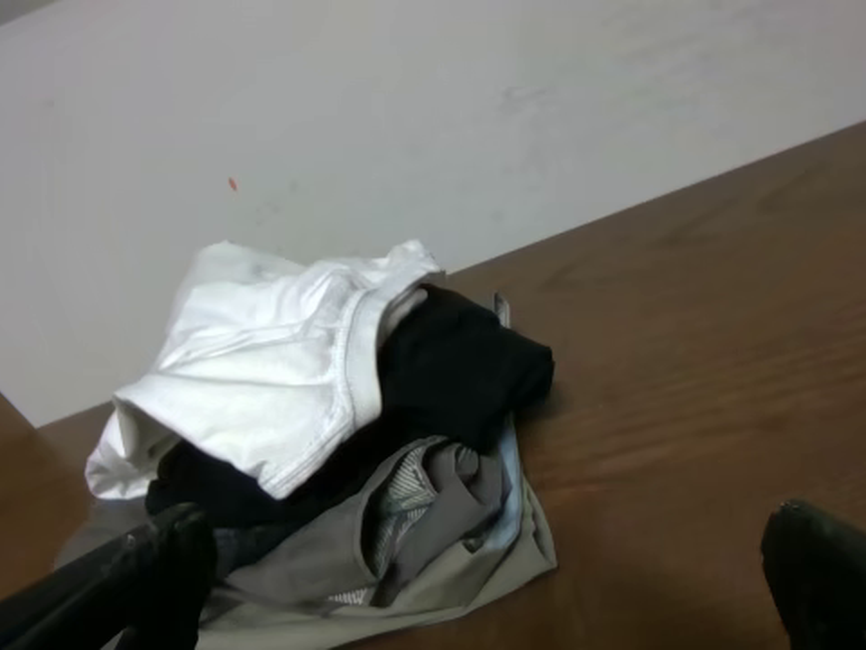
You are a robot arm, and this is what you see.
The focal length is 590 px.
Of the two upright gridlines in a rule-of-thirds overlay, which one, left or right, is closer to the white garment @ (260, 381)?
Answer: left
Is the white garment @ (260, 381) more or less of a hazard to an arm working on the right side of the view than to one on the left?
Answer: less
